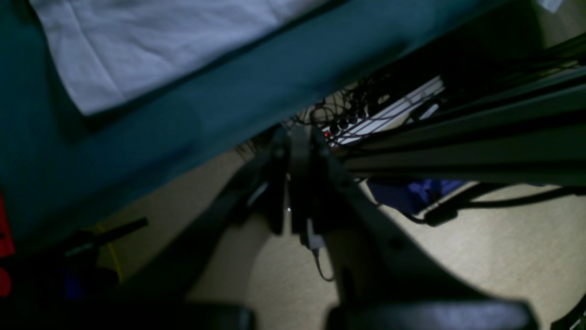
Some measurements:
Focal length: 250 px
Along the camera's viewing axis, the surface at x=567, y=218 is 115 cm out.
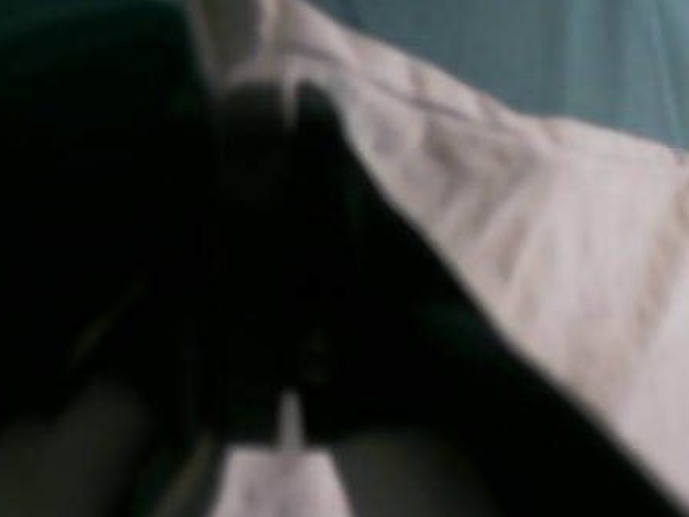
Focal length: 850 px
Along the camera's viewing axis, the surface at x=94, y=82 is 12 cm out.
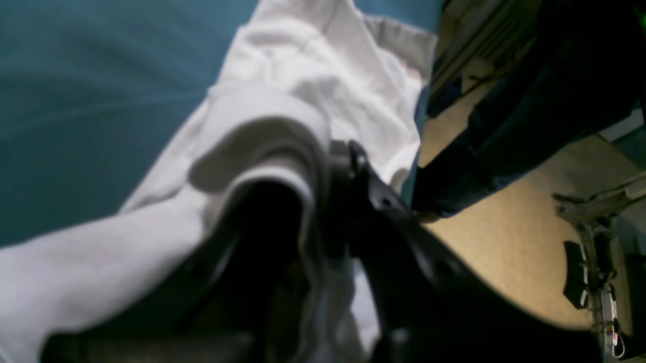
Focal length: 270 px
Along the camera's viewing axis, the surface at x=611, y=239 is 151 cm out.
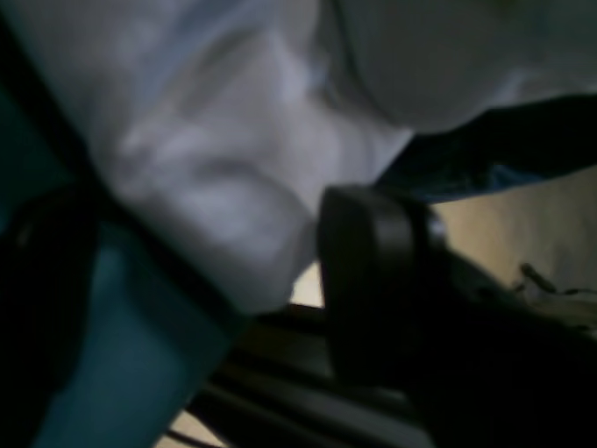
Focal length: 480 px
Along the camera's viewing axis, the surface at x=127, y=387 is 12 cm out.
